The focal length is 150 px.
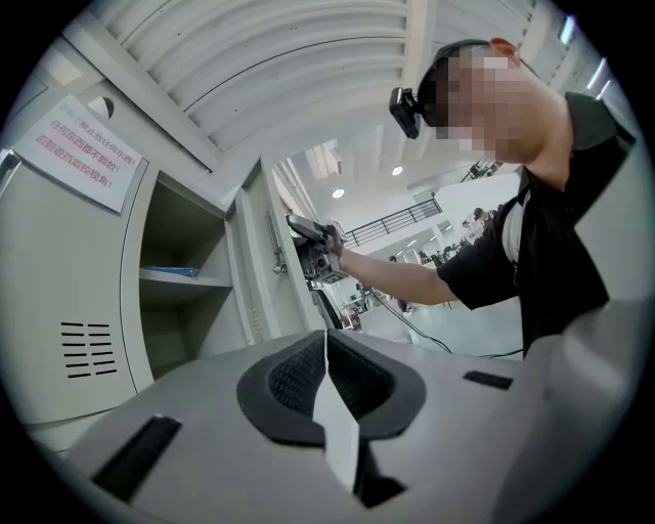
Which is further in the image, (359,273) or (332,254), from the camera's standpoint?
(359,273)

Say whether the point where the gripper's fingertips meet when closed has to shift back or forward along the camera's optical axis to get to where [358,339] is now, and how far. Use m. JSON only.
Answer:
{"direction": "back", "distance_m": 0.020}

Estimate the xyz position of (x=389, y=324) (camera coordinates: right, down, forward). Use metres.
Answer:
(0.682, 0.724, 1.543)

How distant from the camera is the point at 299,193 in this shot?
4.841m

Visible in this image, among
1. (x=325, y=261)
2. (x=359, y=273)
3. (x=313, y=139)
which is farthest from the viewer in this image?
(x=313, y=139)

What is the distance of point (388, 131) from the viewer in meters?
3.610

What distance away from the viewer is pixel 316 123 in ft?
3.083

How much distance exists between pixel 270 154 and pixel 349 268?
1.233 m

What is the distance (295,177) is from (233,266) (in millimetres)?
4550

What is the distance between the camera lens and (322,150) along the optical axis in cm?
382.3

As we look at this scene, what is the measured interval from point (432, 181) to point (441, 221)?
6.412ft

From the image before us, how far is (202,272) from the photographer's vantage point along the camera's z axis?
48.1 cm

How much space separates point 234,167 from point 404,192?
7.238 meters

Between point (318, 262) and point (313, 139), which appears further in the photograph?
point (313, 139)

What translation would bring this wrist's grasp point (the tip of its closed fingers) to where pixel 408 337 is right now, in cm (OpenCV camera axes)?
(83.2, 75.3, 126.7)

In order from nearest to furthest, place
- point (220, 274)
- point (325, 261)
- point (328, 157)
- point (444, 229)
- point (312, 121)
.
point (325, 261) < point (220, 274) < point (312, 121) < point (328, 157) < point (444, 229)

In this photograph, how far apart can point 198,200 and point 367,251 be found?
6.640m

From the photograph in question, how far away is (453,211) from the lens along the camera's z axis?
5.574m

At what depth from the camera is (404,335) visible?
141.3cm

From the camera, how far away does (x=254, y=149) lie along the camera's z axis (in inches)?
39.93

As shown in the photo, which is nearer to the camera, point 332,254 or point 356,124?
point 332,254

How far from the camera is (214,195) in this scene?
1054mm

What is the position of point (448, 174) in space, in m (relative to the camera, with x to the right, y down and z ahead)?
(5.647, -3.916, 5.530)

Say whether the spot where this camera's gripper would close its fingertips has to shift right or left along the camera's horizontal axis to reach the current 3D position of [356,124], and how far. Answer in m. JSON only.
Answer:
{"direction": "right", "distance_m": 0.234}

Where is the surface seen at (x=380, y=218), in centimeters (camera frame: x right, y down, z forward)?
(237.8, -180.2, 657.0)

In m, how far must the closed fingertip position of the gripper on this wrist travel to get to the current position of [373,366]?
0.048

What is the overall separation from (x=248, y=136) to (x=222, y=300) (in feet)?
4.497
